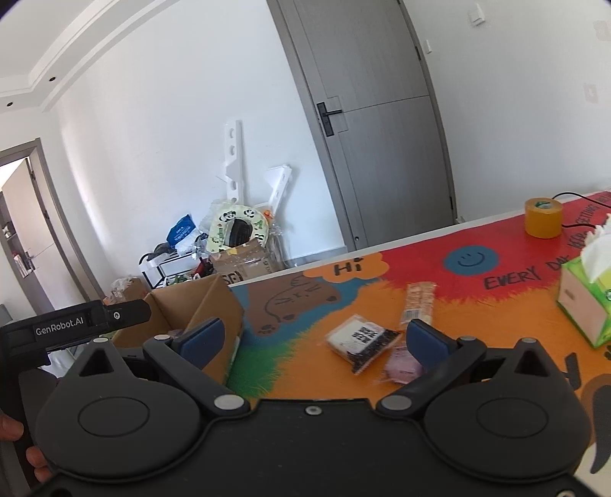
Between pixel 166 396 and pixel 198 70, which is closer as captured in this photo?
pixel 166 396

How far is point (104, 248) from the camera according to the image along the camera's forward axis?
2.19m

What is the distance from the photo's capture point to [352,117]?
1656mm

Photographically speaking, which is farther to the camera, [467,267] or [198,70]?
[198,70]

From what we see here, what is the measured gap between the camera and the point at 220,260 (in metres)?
1.75

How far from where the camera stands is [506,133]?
0.92 meters

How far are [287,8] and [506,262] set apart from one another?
192.5 centimetres

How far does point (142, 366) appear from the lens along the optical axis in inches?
2.95

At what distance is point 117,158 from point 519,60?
8.460 ft

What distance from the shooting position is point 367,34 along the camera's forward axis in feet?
4.61

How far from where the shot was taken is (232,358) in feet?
1.17

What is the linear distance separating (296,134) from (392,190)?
2.401ft

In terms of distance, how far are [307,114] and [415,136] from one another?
0.71m

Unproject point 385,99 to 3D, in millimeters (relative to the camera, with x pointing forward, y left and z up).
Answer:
(1590, -456, 967)

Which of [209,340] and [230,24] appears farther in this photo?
[230,24]

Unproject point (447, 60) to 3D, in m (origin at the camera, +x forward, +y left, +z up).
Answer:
(1.154, -0.718, 1.031)

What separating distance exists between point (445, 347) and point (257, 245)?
5.475 ft

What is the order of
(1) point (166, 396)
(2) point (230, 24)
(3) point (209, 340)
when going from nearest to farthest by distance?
(1) point (166, 396), (3) point (209, 340), (2) point (230, 24)

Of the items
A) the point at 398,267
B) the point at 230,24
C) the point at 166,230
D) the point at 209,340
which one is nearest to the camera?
the point at 209,340

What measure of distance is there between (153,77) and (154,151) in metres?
0.58

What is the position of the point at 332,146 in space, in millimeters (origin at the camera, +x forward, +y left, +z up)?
(1742, -118, 677)

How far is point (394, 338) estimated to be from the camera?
11.86 inches

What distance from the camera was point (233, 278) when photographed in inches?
71.60
